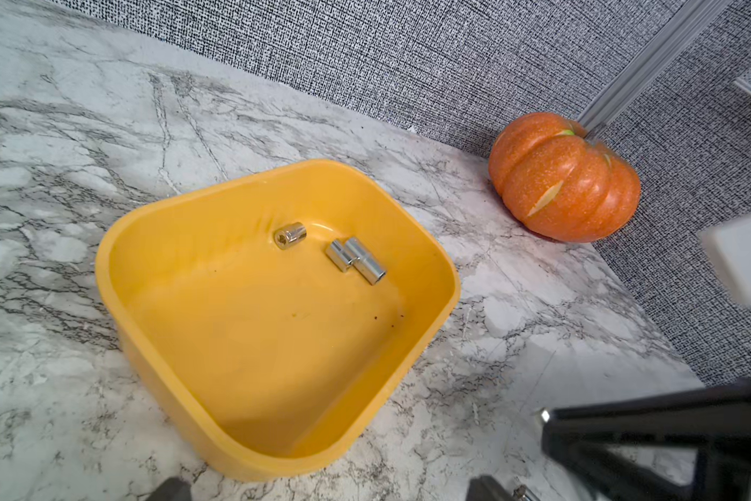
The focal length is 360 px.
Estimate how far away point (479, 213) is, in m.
0.508
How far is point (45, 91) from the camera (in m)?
0.295
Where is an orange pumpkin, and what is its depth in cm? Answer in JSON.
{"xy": [567, 187], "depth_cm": 47.8}
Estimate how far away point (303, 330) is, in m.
0.264
